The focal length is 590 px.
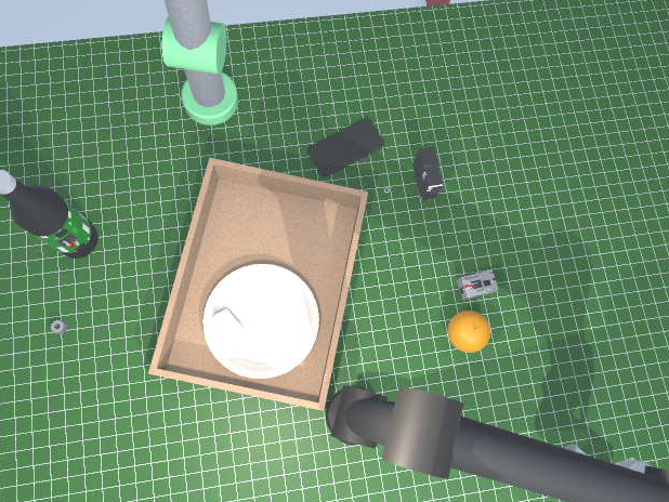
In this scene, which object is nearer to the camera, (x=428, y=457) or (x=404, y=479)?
(x=428, y=457)

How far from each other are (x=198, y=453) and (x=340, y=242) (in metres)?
0.459

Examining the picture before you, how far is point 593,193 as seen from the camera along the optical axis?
119.7 cm

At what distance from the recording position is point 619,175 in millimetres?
1211

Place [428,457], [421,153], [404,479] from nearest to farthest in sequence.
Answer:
1. [428,457]
2. [404,479]
3. [421,153]

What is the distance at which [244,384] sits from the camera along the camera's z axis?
1.056 meters

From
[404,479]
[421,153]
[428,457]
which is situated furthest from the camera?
[421,153]

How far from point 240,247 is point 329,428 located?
0.373 metres

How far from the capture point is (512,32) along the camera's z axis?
1282 mm

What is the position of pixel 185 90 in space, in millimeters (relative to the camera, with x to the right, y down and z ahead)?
(-293, -317, 1161)

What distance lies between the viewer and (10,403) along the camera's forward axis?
3.368 feet

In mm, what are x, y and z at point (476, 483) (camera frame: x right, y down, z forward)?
(253, 412, 1041)

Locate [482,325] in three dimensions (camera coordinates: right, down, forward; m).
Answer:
(0.263, 0.132, 1.044)

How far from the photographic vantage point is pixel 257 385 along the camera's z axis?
105.7cm

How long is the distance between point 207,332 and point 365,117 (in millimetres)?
535

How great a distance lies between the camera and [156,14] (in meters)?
2.179

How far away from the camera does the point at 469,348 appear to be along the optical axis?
104.8 cm

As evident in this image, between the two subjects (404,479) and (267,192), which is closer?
(404,479)

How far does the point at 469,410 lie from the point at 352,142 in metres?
0.563

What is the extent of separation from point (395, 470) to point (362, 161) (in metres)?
0.588

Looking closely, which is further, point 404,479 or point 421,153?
point 421,153

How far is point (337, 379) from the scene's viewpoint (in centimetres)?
107.2

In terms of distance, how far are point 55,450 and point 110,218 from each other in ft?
1.395
